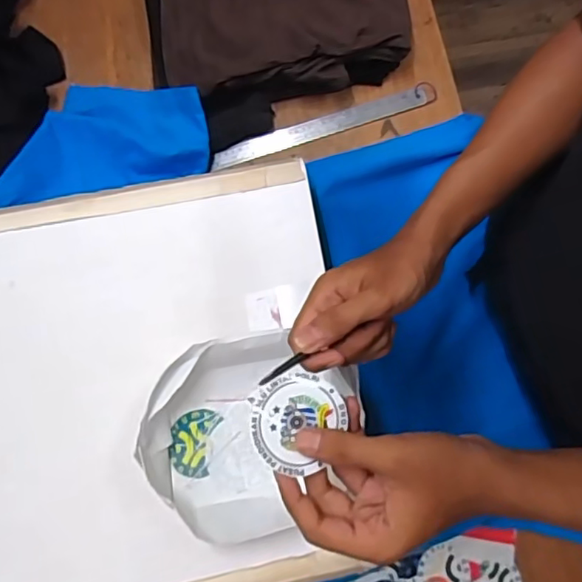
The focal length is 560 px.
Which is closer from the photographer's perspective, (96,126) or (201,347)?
(201,347)

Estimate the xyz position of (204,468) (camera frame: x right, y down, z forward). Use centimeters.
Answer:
(-7.4, 15.7, 55.8)

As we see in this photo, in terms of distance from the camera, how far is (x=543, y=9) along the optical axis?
5.122ft

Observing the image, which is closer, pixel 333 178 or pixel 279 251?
pixel 279 251

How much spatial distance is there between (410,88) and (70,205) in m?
0.459

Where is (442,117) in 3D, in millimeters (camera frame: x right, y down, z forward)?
(213, -246, 747)

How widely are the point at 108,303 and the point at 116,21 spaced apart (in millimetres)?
468

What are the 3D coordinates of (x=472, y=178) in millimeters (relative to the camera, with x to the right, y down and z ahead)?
(145, -91, 427)

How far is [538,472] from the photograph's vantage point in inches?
14.51

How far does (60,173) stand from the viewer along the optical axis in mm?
748

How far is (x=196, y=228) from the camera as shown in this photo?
0.592 m

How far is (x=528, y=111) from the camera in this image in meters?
0.418

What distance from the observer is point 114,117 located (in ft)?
2.546

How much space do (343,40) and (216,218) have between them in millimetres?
305

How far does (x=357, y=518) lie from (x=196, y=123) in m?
0.542

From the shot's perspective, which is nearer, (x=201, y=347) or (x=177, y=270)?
(x=201, y=347)

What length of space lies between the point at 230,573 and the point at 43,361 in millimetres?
261

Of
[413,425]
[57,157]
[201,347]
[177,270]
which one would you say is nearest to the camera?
[201,347]

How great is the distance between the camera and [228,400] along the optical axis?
1.846 feet

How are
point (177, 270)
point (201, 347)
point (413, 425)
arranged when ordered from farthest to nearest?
point (413, 425) → point (177, 270) → point (201, 347)

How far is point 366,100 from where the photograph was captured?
779 mm

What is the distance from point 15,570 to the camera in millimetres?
561

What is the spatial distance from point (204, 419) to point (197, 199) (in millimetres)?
218
